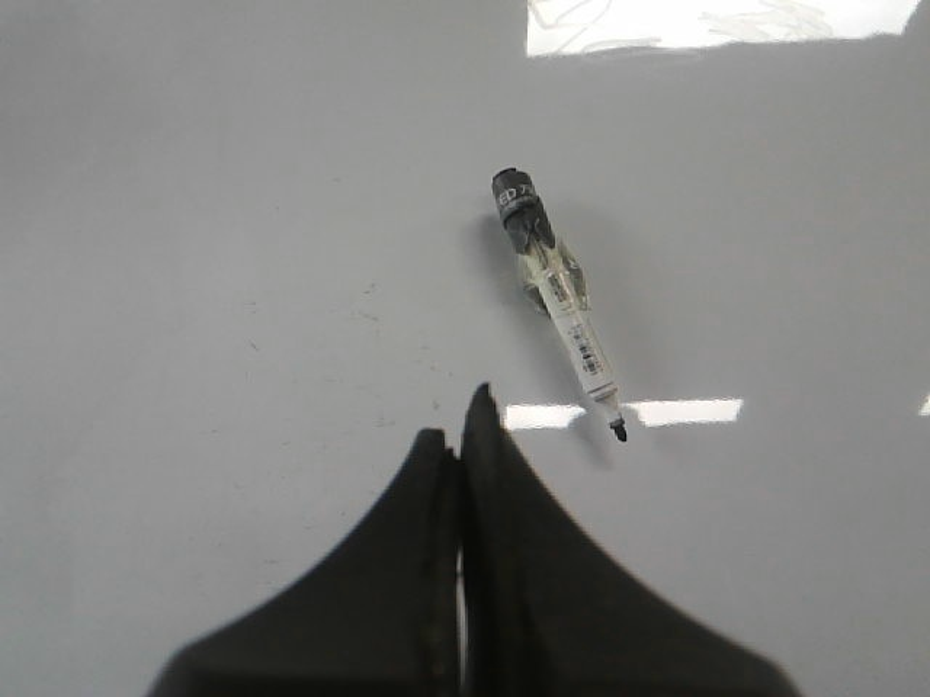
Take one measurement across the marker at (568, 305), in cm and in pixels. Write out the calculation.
True span ≈ 11.9 cm
Edges: (495, 174), (618, 394)
Span in pixels = √((618 - 495)² + (394 - 174)²) = 252 px
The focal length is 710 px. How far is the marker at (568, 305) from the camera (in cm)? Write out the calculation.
Distance = focal length × true span / span in pixels = 710 × 11.9 / 252 = 33.5 cm
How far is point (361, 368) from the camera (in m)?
0.344
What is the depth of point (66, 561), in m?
0.324
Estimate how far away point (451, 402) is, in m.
0.340
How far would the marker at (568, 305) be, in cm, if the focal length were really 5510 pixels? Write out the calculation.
Distance = focal length × true span / span in pixels = 5510 × 11.9 / 252 = 260.2 cm
